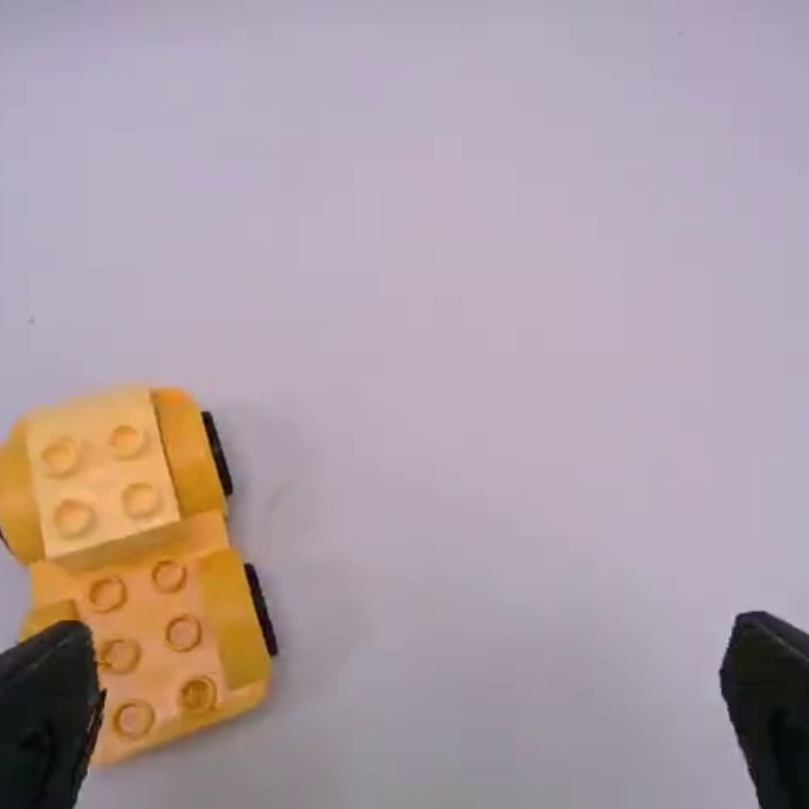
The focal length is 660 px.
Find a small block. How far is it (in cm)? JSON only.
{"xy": [101, 476], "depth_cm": 16.5}
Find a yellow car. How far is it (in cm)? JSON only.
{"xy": [130, 592], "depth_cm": 17.2}
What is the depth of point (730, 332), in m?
0.268
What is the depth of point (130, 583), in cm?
17.2
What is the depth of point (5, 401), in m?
0.207
